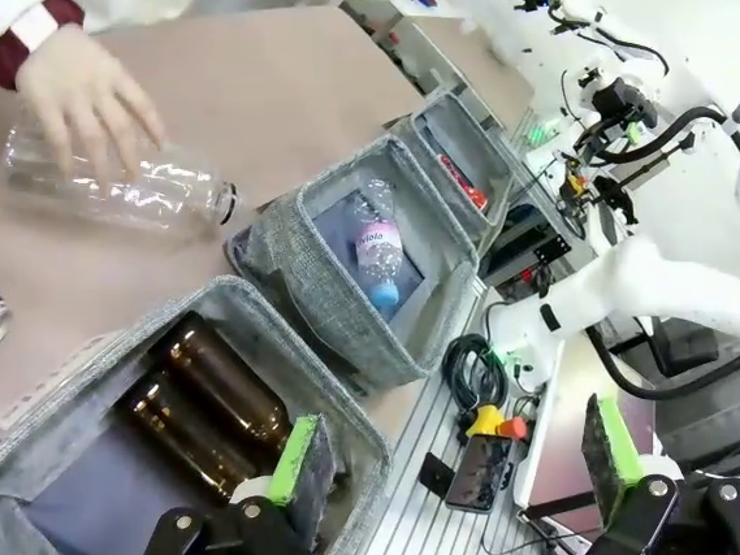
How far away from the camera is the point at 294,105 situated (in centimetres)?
67.1

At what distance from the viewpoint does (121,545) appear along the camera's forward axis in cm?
26.8

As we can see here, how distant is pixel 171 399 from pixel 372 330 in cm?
18.9

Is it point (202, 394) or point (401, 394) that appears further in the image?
point (401, 394)

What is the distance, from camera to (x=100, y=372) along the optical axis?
0.253m

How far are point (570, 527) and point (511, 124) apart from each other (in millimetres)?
1545

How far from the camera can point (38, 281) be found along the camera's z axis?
0.319 meters

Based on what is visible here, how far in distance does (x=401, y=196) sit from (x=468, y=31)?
1.926 meters

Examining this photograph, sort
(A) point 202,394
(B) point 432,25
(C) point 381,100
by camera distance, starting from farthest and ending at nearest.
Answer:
(B) point 432,25 > (C) point 381,100 > (A) point 202,394

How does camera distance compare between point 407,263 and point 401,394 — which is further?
point 407,263

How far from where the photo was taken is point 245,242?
46.3 cm

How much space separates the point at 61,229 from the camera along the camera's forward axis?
352 mm

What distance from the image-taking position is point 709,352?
241.4cm

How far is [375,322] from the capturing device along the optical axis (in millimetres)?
421

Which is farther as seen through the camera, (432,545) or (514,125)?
(514,125)

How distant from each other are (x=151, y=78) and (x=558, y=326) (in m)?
0.818

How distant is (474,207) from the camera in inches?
27.98

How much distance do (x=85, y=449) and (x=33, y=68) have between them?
0.903ft

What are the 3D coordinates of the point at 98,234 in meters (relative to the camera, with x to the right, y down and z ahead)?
(-0.244, -0.040, 0.376)

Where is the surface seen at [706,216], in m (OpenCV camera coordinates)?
(2.261, -0.429, 2.590)

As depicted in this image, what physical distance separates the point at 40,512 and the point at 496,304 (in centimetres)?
97.1

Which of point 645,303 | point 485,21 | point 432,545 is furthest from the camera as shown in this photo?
point 485,21

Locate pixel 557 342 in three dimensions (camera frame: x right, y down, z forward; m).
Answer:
(0.385, 0.132, 0.911)
